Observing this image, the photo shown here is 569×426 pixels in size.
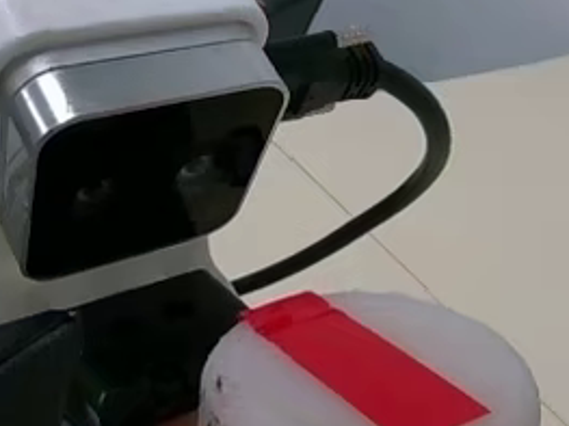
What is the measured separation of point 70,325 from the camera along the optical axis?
0.092 metres

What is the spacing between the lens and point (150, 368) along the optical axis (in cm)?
14.3

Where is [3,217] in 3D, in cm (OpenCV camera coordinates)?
(-4.4, 0.1, 13.2)

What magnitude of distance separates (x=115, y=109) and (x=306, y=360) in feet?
0.144

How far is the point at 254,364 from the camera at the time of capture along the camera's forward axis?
94 mm

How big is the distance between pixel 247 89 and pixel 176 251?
0.143ft

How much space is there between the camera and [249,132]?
135 mm

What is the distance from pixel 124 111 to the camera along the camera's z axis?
0.377ft

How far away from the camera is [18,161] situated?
0.389 feet

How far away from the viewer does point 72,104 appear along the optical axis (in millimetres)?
113

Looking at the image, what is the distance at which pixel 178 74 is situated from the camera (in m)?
0.121

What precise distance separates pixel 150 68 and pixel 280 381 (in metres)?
0.052

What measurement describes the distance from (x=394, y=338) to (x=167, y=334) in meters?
0.061

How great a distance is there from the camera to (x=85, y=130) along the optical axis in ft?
0.375

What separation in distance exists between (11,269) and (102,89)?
4.5cm

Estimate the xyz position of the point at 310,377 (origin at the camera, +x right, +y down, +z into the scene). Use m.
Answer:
(0.003, 0.018, 0.091)

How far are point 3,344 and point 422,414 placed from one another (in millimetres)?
43

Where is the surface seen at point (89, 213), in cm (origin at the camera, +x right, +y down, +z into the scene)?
(-3.0, 0.0, 13.0)
